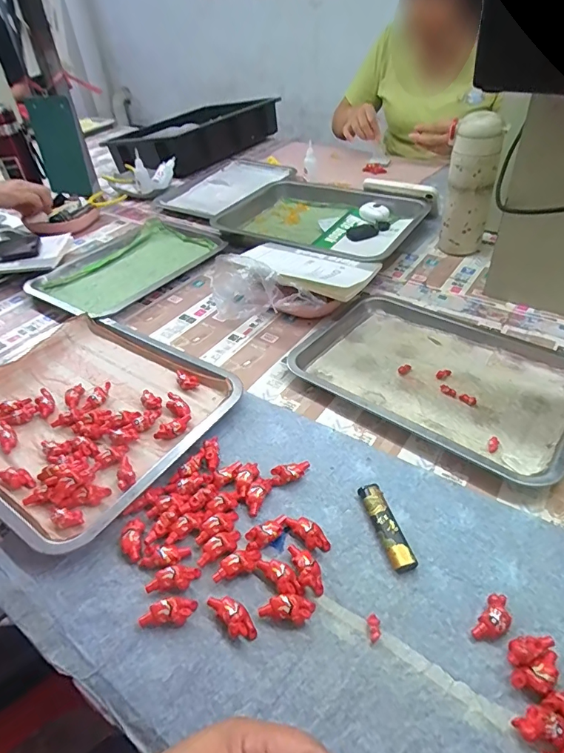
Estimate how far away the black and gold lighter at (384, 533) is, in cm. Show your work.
Edges: (365, 485), (407, 571)
True span ≈ 8.4 cm
Span in pixels = √((407 − 365)² + (571 − 485)²) = 96 px
Focal length ≈ 440 px
Depth = focal length × true span / span in pixels = 440 × 8.4 / 96 = 38.5 cm
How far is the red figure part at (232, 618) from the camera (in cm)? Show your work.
Edges: (220, 598), (249, 641)
True span ≈ 3.9 cm
Span in pixels = √((249 − 220)² + (641 − 598)²) = 52 px
Depth = focal length × true span / span in pixels = 440 × 3.9 / 52 = 33.0 cm
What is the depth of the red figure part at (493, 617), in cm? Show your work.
Edges: (501, 594), (477, 641)
True span ≈ 3.9 cm
Span in pixels = √((501 − 477)² + (641 − 594)²) = 53 px
Depth = focal length × true span / span in pixels = 440 × 3.9 / 53 = 32.4 cm
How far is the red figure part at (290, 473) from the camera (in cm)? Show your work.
Edges: (270, 473), (309, 467)
True span ≈ 4.0 cm
Span in pixels = √((309 − 270)² + (473 − 467)²) = 39 px
Depth = focal length × true span / span in pixels = 440 × 4.0 / 39 = 45.1 cm
